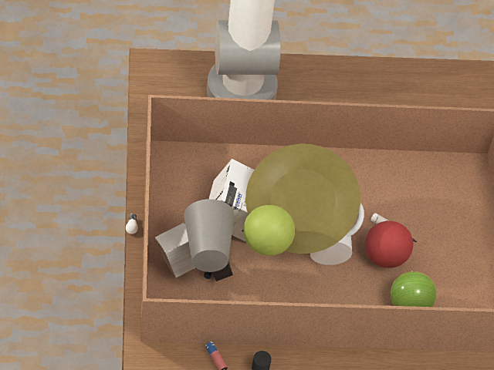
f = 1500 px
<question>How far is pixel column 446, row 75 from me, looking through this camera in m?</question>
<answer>Approximately 2.73m</answer>
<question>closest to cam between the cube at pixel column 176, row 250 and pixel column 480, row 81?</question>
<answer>The cube at pixel column 176, row 250</answer>
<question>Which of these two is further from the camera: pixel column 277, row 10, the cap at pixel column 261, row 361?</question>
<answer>Pixel column 277, row 10</answer>
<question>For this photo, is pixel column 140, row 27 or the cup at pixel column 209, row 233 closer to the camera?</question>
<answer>The cup at pixel column 209, row 233</answer>
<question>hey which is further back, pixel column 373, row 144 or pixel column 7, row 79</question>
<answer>Pixel column 7, row 79</answer>
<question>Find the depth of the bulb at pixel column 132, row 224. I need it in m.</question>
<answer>Approximately 2.45m</answer>
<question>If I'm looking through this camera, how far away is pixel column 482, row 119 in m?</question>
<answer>Approximately 2.55m</answer>
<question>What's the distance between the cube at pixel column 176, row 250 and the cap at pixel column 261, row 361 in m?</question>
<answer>Approximately 0.22m</answer>
